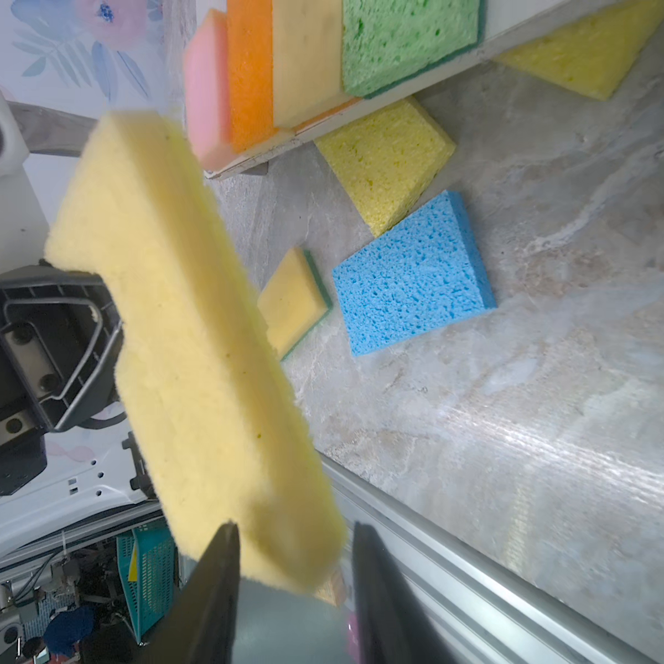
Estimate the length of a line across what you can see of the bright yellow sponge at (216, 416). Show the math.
Physical size ≈ 12.1 cm
Opposite edges: (89, 139), (297, 592)
Apparent size = sqrt((297 - 89)^2 + (592 - 139)^2) = 498 px
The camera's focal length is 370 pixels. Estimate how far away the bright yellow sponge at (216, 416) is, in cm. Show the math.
Distance from the camera = focal length * physical size / apparent size = 370 * 12.1 / 498 = 9.0 cm
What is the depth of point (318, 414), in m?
0.398
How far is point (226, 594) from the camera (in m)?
0.077
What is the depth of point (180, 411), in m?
0.111
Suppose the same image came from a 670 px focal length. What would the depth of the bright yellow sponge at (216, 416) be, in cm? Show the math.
Distance from the camera = focal length * physical size / apparent size = 670 * 12.1 / 498 = 16.3 cm
